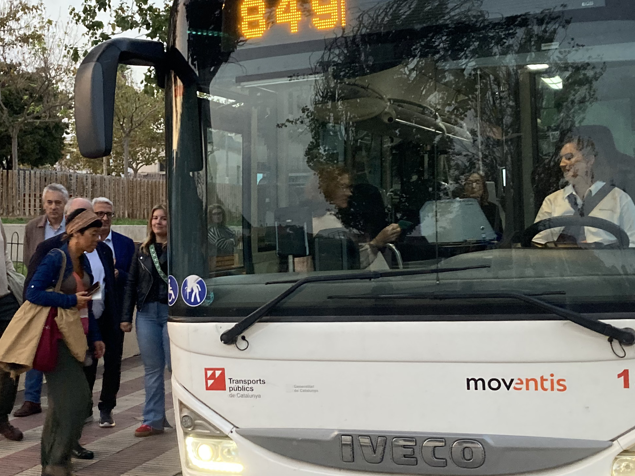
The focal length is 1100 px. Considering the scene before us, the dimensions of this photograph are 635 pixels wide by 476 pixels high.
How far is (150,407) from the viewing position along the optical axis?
27.6ft

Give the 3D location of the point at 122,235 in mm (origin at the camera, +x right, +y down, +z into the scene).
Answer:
(-1533, -23, 8589)

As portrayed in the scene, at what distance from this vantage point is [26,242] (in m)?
9.71

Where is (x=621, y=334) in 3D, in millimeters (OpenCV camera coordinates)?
(1231, 392, 4609)

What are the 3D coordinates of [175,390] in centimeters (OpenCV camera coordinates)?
(-73, 78, 558)

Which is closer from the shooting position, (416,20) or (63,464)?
(416,20)

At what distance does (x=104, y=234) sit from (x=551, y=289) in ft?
13.9

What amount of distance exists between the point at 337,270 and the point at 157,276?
3.75 m

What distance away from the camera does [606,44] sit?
192 inches

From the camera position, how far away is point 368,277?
16.4 ft

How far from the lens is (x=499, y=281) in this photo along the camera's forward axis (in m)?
4.82

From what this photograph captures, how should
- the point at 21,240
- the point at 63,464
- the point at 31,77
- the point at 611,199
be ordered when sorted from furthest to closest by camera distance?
the point at 31,77
the point at 21,240
the point at 63,464
the point at 611,199

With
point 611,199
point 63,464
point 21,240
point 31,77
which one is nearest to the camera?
point 611,199

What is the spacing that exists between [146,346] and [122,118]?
46.6 m

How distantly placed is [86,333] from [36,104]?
123ft

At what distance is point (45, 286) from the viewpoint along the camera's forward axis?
6481 millimetres

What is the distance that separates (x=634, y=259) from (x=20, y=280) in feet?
17.6

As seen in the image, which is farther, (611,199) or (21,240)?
(21,240)

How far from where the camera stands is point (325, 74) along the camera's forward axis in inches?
207

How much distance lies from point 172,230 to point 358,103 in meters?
1.10

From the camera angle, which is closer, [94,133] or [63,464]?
[94,133]

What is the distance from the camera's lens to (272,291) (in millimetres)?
5127

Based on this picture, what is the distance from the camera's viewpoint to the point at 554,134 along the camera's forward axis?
16.1ft
